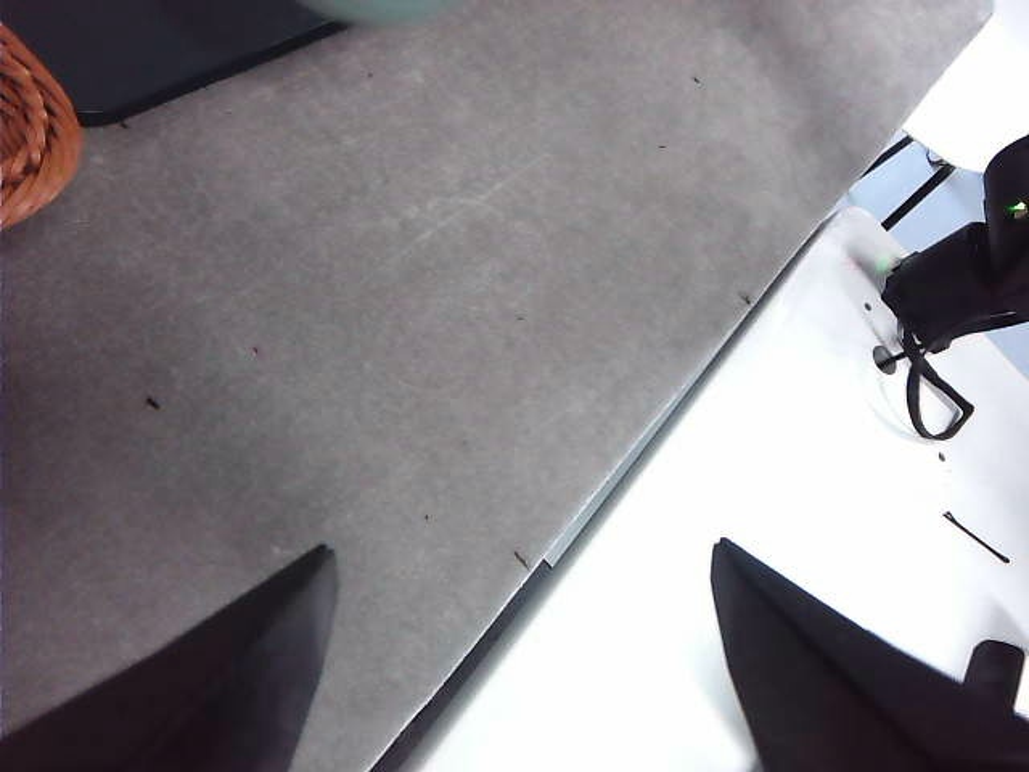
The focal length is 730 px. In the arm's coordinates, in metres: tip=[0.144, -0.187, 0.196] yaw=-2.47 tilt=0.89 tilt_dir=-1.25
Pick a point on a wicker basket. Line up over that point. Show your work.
Wicker basket: at (40, 135)
Spot straight below the gripper: (343, 664)
Error right in the image ≈ -0.121 m
Error up in the image ≈ 0.141 m
Image right, in the arm's axes = (cos(yaw), sin(yaw)) = (cos(-2.47), sin(-2.47)) = (-0.783, -0.622)
Image up, in the arm's axes = (-sin(yaw), cos(yaw)) = (0.622, -0.783)
Move = error right · image right + error up · image up = -0.121 · (-0.783, -0.622) + 0.141 · (0.622, -0.783) = (0.182, -0.035) m
Goal = tip + move = (0.144, -0.187) + (0.182, -0.035) = (0.326, -0.222) m
Length of the move = √(0.182² + (-0.035)²) = 0.185 m
Lined up before moving (within 0.02 m)? 0.185 ≥ 0.02, so no
